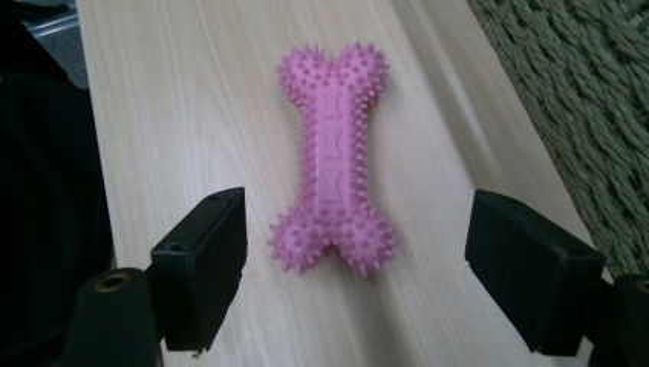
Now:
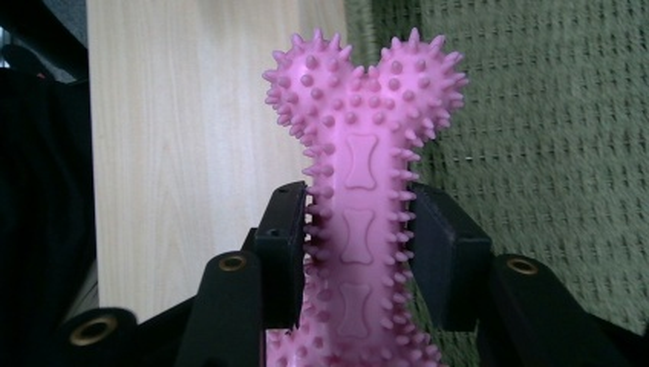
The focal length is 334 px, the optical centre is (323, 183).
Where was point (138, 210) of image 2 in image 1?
[172, 172]
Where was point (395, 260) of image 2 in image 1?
moved
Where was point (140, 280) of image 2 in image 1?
hidden
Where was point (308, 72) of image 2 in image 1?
moved
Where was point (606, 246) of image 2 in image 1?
out of view
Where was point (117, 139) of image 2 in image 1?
[127, 87]
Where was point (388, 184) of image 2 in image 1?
moved
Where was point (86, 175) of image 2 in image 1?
[79, 175]
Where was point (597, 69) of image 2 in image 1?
out of view
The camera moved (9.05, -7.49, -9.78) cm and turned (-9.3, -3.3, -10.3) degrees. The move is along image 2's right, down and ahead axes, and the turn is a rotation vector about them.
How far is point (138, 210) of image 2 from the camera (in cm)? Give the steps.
In image 1: (172, 172)
Lens distortion: small
Corrected for the turn = (172, 172) rotated by (9.3, 3.3, 10.3) degrees = (200, 93)
Disparity in y = 93 - 210 = -117 px
Pixels from centre = 93 - 183 = -90 px
Depth = (focal length · move down - pixels from centre · move ahead) / disparity = (334 · (-7.49) - (-90) · (-9.78)) / (-117) = (-2501.66 - 880.2) / (-117) = -3381.86 / (-117) = 28.9 cm
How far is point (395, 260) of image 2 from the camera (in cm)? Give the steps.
In image 1: it moved, so can't triangulate
Depth by eye ≈ 7.8 cm
